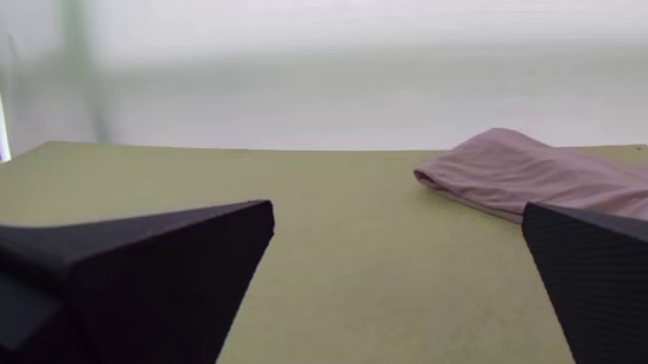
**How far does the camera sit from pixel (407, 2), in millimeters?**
540 mm.

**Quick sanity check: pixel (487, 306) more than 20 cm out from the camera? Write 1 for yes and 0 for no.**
1

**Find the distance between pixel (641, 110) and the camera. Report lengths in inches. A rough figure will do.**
19 in.

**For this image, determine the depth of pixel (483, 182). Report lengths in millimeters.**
402 mm.

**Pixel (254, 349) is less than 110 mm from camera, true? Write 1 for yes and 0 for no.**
0

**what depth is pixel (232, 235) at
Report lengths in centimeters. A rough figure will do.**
9 cm.

